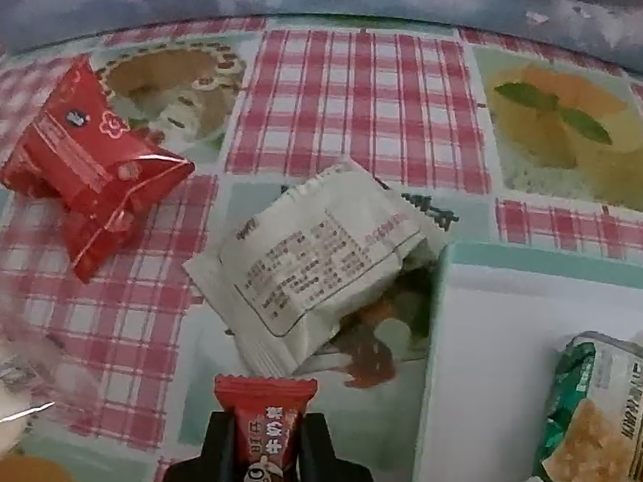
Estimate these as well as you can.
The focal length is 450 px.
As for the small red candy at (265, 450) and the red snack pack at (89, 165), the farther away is the red snack pack.
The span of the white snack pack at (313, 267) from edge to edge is 2.0 inches.
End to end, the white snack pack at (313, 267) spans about 3.4 inches.
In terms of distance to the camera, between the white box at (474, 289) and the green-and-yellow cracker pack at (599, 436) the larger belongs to the white box.
